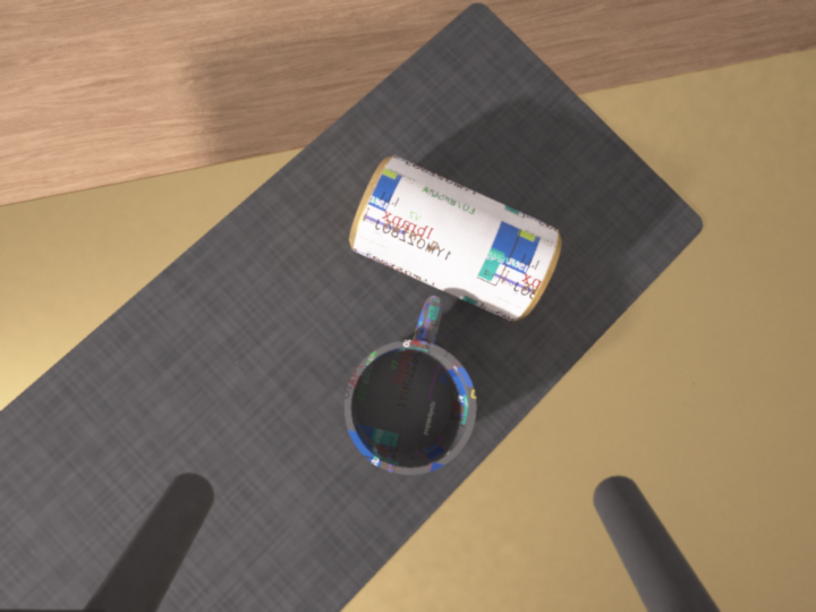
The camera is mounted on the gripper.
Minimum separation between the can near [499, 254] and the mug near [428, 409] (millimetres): 7 millimetres
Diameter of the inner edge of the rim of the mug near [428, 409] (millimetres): 67 millimetres
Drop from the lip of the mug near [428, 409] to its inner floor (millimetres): 58 millimetres
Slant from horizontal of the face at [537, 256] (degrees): 3 degrees
